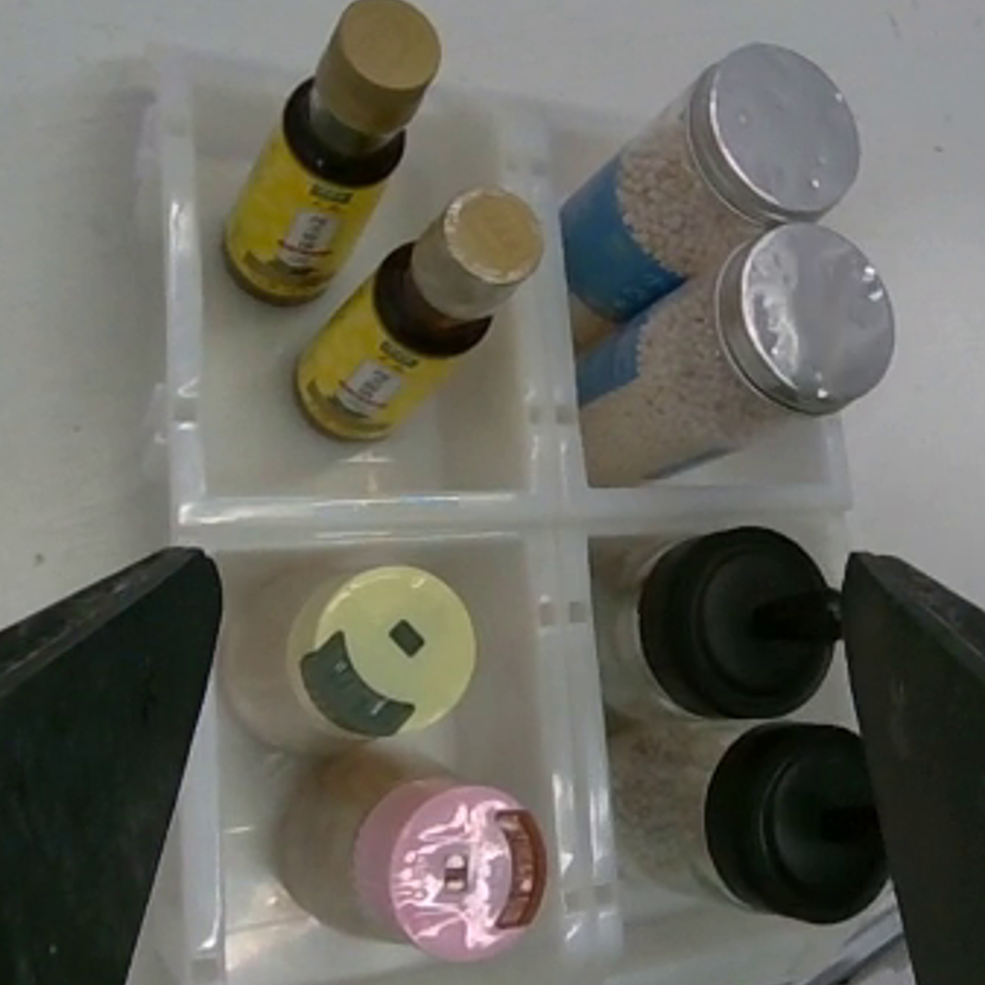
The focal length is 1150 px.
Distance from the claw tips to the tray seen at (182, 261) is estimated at 0.229 m.
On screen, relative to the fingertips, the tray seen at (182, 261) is higher.
